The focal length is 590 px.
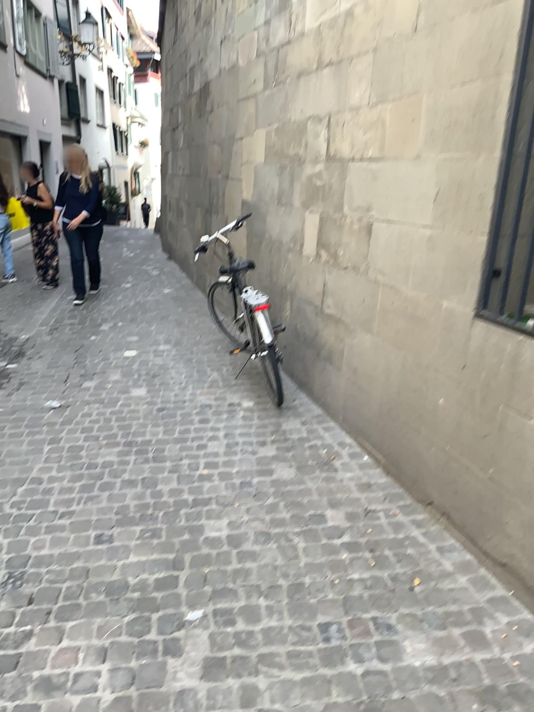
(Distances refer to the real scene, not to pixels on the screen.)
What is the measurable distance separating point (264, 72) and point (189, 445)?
330cm

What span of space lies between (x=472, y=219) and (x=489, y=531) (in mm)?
1221

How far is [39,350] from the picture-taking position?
489cm

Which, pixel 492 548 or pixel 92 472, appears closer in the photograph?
pixel 492 548

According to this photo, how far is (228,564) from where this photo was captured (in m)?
2.30

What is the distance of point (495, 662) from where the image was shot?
1839 millimetres

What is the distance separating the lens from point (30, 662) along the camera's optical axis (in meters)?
1.87

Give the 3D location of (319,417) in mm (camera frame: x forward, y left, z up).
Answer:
(3594, -327, -418)

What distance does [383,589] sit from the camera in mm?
2152

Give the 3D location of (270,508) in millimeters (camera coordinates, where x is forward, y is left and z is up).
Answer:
(2648, -17, -717)

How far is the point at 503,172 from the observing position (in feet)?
7.14

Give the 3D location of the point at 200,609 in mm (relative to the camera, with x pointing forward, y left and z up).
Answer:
(2072, 229, -910)

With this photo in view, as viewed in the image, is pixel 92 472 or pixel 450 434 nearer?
pixel 450 434

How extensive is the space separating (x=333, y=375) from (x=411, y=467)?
0.97m

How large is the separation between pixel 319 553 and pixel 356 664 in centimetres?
54

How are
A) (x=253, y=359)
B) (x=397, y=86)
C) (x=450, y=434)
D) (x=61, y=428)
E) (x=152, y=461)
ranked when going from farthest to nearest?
1. (x=253, y=359)
2. (x=61, y=428)
3. (x=152, y=461)
4. (x=397, y=86)
5. (x=450, y=434)

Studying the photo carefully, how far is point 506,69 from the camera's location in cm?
213

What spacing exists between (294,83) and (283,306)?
1.58 m

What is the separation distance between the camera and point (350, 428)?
3.43 m

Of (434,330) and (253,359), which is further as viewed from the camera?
(253,359)

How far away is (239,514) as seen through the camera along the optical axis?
2.61 metres

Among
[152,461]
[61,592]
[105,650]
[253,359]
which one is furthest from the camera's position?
[253,359]

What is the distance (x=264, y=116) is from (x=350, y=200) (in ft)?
6.49
